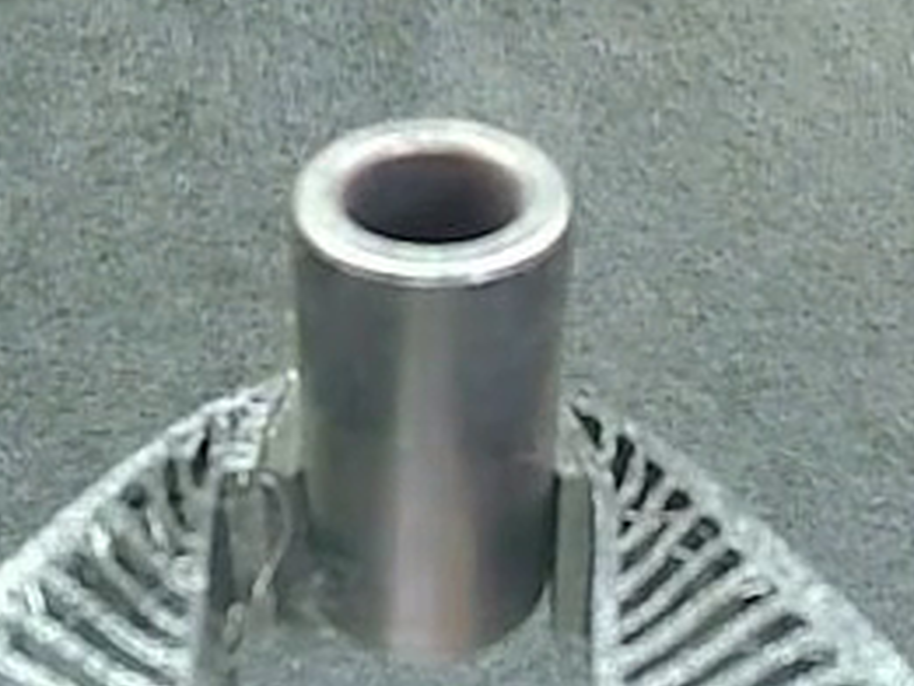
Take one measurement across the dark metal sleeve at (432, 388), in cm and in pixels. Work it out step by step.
True size: about 4.0 cm
Edges: (432, 120), (432, 659)
Apparent size = 659 - 120 = 539 px
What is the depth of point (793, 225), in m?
0.232
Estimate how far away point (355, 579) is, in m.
0.114
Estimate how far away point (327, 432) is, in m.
0.109
